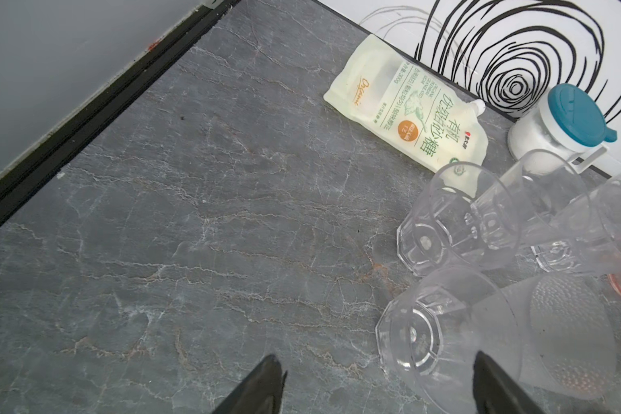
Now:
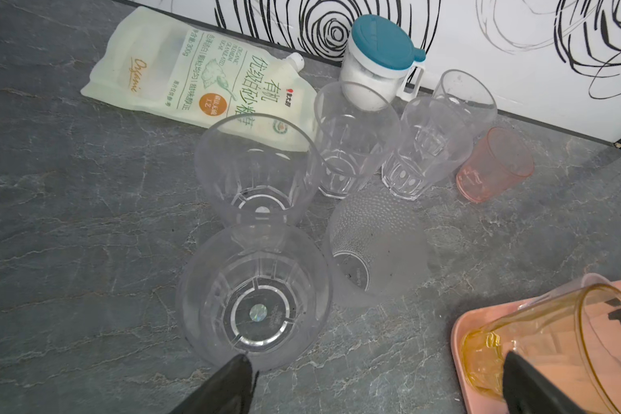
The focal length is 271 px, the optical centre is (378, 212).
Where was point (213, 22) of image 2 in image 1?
[412, 54]
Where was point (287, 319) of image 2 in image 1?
[430, 352]
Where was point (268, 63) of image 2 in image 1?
[453, 103]
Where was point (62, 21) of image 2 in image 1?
[318, 35]
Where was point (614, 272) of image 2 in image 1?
out of view
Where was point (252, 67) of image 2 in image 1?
[440, 104]
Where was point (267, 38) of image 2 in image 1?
[449, 76]
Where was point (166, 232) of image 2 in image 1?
[354, 231]
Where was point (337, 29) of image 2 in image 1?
[517, 84]
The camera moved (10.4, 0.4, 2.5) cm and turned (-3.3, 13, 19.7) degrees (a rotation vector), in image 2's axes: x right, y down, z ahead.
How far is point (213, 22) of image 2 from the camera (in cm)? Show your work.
Match in image 1: (412, 54)
Lens distortion: small, but non-square pixels can throw off triangulation
Estimated depth ≈ 37.7 cm
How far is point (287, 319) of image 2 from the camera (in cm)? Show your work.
Match in image 1: (430, 352)
Lens distortion: small, but non-square pixels can throw off triangulation
Estimated depth ≈ 23.7 cm
